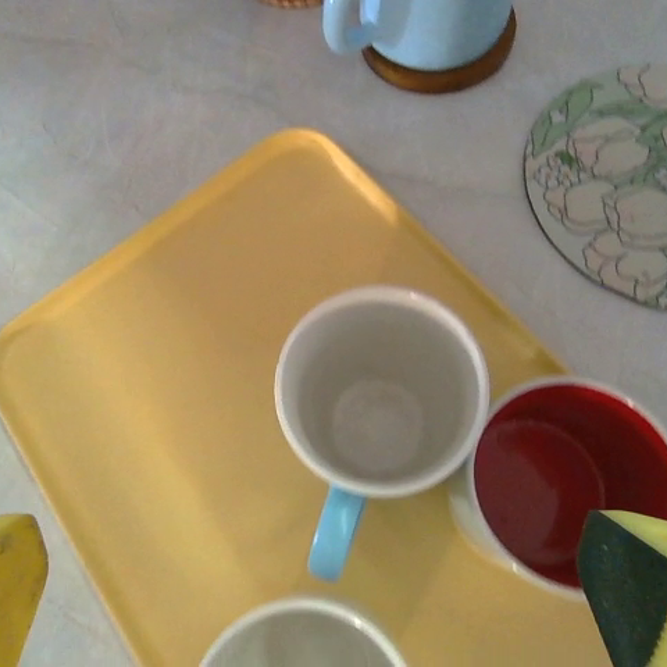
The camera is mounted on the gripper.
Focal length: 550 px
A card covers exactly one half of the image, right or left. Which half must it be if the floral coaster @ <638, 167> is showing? left
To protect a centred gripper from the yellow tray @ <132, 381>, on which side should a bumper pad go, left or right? left
